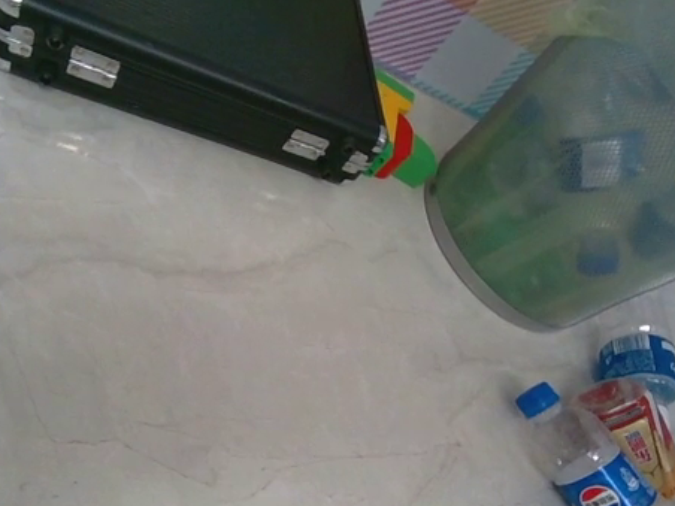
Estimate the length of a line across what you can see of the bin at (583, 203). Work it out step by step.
Physical size ≈ 26.0 cm
Edge pixels: (585, 3), (585, 318)
Apparent size = 318 − 3 = 315 px
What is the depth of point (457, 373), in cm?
48.1
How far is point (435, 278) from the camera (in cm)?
52.4
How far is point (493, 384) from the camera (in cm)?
49.7
